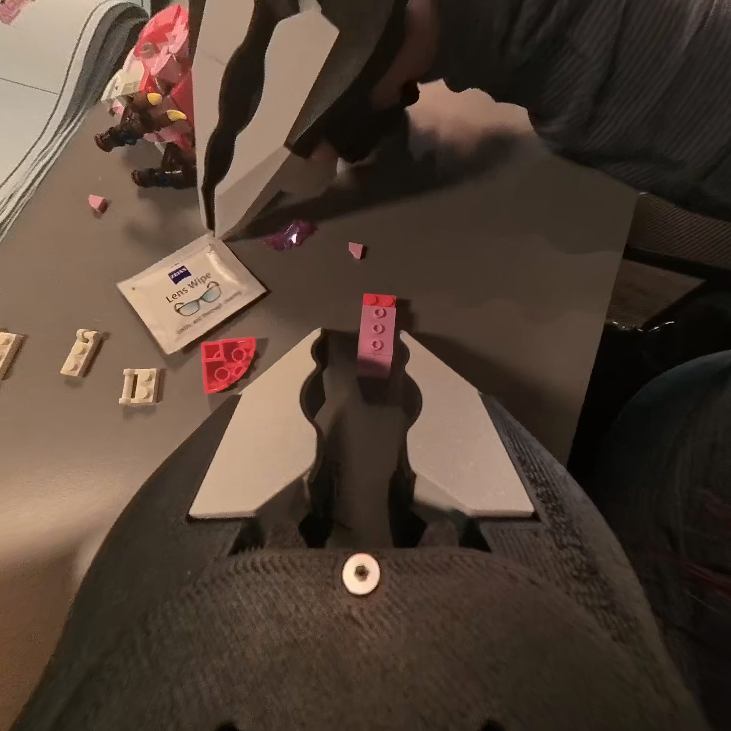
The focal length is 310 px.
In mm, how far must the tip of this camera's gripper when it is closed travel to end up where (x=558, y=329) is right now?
101

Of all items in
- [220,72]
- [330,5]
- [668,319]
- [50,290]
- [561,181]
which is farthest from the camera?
[668,319]

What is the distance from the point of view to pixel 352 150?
0.491 feet

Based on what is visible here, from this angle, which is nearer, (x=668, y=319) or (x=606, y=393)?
(x=606, y=393)

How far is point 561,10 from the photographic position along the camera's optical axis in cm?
13.3

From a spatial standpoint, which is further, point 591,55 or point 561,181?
point 561,181

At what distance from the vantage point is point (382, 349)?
13.9cm

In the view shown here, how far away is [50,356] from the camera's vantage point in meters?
0.145

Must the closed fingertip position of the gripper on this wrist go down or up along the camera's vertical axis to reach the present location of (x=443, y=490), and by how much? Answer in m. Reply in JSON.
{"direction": "down", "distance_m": 0.043}

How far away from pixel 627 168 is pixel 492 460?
0.215m

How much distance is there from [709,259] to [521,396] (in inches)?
10.20

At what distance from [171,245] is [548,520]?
0.199 metres

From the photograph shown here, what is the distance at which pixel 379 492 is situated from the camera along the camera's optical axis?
0.135 metres

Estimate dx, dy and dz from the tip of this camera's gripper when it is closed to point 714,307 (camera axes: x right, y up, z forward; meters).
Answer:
(0.289, 0.033, 0.102)

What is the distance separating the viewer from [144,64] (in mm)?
158

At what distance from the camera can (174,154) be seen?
0.550 feet

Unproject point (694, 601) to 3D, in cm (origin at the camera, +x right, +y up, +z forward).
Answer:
(14.7, -10.6, 13.7)

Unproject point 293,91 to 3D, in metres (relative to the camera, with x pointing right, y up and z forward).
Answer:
(-0.028, 0.105, 0.117)

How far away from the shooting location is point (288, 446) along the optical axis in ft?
0.254

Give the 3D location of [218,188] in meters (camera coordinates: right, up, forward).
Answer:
(-0.068, 0.082, 0.142)

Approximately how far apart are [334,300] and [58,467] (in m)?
0.142

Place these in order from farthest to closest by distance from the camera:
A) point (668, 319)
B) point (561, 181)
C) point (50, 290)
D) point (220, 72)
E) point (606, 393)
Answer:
point (668, 319) → point (606, 393) → point (561, 181) → point (50, 290) → point (220, 72)

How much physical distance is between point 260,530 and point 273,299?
120mm

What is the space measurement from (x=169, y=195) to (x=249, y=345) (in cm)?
10.6

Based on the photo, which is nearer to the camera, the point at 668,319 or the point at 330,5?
the point at 330,5

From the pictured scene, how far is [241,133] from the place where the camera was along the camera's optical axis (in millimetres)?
130

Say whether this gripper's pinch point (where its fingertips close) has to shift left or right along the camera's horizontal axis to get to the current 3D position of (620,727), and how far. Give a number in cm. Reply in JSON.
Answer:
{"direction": "right", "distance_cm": 3.0}
